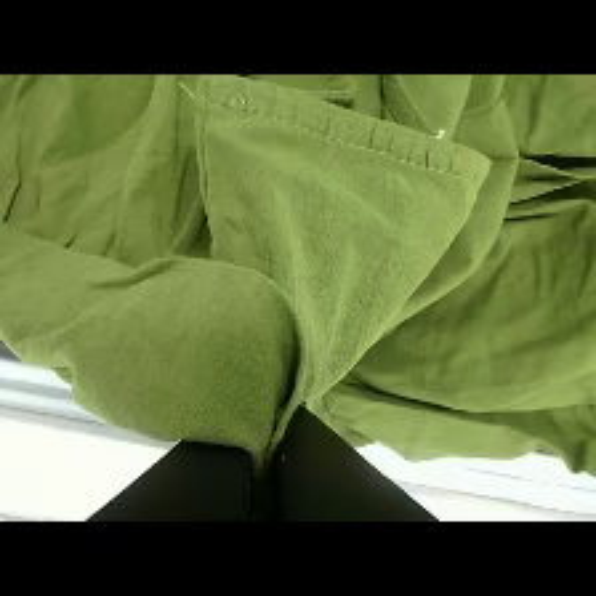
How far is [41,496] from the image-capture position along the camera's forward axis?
1.522 ft

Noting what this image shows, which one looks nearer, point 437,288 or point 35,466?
point 437,288

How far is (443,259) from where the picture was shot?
321 millimetres

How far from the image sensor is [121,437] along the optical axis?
0.438 meters

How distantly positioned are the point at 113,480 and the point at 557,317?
31.6cm

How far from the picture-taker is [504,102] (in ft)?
0.999

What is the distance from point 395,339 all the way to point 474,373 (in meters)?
0.052

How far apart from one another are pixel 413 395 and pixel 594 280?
11.6 cm

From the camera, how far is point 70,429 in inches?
17.44

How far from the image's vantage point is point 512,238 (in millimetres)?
356

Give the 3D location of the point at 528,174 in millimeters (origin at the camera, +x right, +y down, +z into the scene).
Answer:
(145, -84, 329)

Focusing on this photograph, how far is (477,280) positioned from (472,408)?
0.250 feet

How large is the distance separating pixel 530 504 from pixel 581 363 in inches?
4.55

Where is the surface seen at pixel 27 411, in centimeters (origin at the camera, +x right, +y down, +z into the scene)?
(-16.8, 5.9, 44.5)

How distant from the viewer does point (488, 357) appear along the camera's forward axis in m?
0.356

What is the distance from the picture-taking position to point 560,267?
34.9cm

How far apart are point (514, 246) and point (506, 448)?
0.123m

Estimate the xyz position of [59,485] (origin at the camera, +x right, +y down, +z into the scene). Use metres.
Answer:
(-0.149, 0.117, 0.458)

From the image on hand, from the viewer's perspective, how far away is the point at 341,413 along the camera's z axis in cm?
38.0
